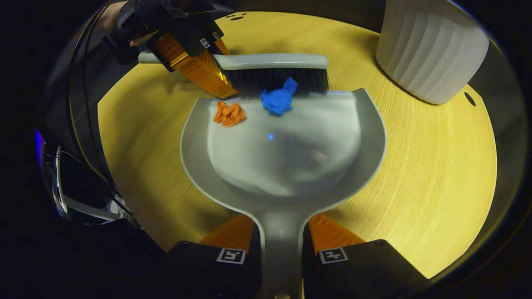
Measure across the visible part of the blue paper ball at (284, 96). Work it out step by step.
Physical size ≈ 4.2 cm
Edges: (264, 107), (296, 90)
Size in pixels = √((296 − 264)² + (107 − 90)²) = 36 px
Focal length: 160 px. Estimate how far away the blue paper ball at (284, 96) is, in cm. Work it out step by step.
Distance = focal length × physical size / size in pixels = 160 × 4.2 / 36 = 18.7 cm
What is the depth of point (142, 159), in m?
0.201
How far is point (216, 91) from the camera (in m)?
0.183
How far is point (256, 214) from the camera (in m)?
0.112
